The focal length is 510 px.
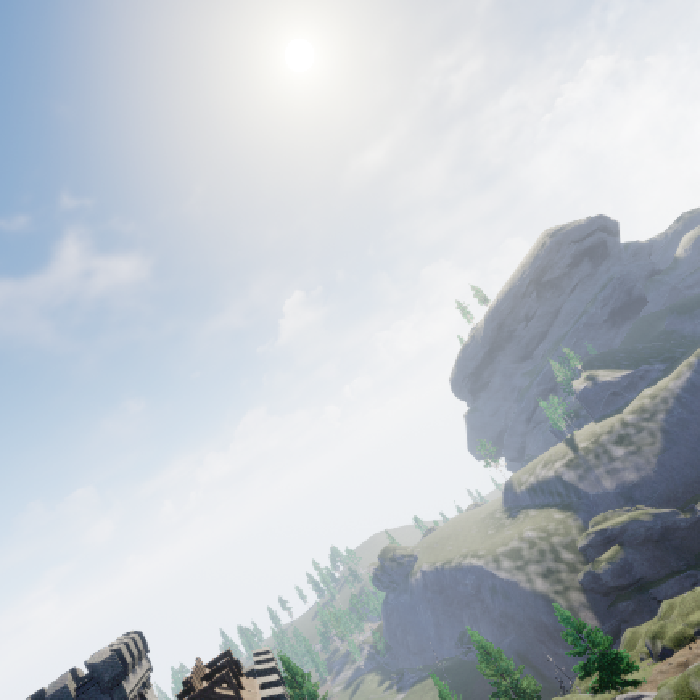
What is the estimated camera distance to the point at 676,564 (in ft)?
265

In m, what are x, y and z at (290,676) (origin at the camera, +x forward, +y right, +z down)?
(41.47, -5.20, 27.28)

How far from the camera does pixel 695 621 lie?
166 feet

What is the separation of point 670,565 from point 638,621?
1008cm

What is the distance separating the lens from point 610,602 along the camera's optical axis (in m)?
80.5

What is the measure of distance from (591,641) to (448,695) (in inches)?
612

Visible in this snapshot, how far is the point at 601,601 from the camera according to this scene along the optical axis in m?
81.2

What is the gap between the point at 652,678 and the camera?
48267 mm

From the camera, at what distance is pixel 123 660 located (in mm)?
32418

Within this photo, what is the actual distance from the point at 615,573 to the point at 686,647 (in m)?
31.9

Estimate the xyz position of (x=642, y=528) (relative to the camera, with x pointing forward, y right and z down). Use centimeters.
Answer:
(8257, 4442, 2793)

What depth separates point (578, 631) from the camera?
1739 inches

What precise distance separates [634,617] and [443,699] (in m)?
43.0

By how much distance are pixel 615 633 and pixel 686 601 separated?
31.3m

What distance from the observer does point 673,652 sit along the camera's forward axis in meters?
50.2

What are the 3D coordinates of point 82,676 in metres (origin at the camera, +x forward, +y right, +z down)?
(37.61, -21.05, 25.64)

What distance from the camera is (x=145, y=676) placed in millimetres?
36823
